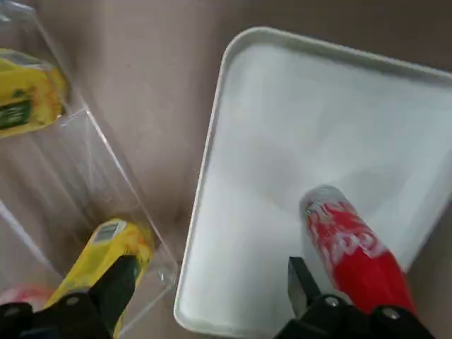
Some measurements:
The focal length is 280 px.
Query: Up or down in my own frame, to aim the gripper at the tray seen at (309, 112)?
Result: Up.
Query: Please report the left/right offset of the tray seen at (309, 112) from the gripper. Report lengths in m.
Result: Right by 0.089 m.
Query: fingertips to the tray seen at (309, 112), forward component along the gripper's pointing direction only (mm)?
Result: Around 133 mm.
